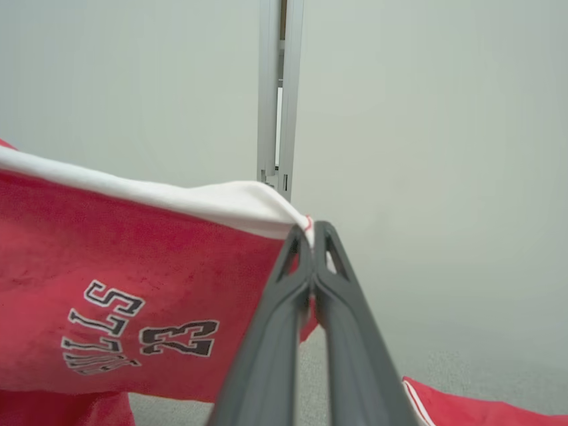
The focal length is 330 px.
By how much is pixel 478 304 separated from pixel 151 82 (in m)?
0.828

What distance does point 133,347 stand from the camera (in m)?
0.160

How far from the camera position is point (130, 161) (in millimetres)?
779

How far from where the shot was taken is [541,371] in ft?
1.268

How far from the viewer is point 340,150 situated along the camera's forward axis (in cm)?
63.0

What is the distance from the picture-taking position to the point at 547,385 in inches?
14.27

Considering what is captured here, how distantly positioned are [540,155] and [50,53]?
1.038m

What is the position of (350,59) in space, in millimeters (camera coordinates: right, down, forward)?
(120, -276, 577)

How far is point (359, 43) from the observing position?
0.567m

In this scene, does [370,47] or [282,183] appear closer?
[370,47]

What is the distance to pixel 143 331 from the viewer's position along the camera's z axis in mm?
154

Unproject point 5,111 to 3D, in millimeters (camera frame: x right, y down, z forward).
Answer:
(-706, -257, 832)

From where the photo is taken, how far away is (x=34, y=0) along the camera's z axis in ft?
2.343

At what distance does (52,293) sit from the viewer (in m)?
0.153

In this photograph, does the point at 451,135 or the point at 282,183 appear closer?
the point at 451,135

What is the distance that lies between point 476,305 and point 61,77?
1045 mm

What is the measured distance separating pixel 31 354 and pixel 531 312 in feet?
2.581

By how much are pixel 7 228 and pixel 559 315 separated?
84.2 centimetres

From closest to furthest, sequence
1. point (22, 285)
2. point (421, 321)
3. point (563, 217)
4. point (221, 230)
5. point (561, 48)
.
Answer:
point (221, 230) → point (22, 285) → point (561, 48) → point (563, 217) → point (421, 321)

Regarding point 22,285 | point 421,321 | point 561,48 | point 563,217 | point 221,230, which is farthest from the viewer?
point 421,321

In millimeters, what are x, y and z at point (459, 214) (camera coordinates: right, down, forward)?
(335, 3, 606)

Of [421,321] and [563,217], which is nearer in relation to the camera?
[563,217]

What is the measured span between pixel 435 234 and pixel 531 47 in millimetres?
358
